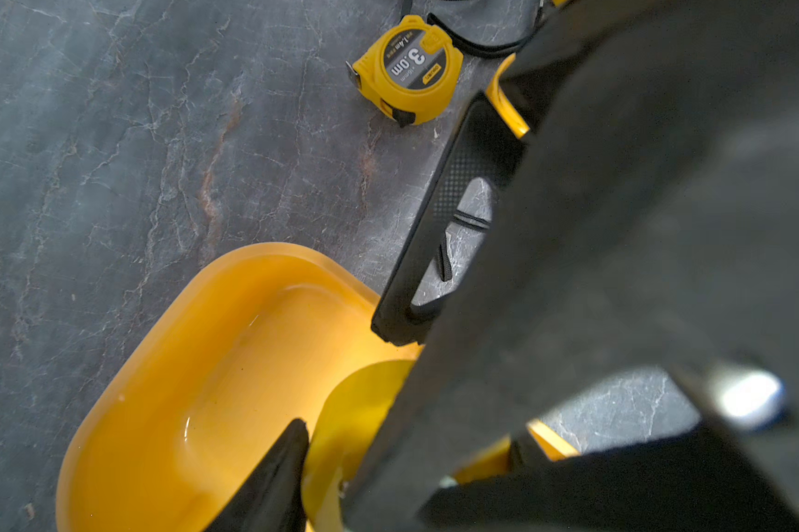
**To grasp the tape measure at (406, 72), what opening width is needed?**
6.2 centimetres

